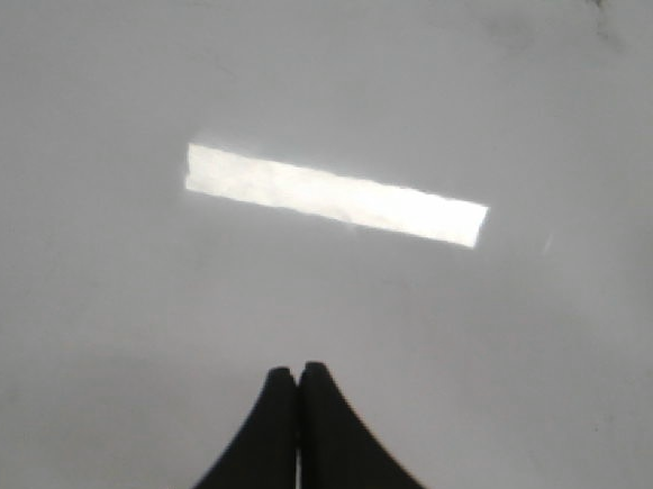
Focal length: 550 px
How far is it, along the gripper's heading, from the fingertips to the board at column 101, row 315? Say it as you would aloud.
=> Ten centimetres
Is the board at column 101, row 315 sitting left or right of the fingertips?
=> Left
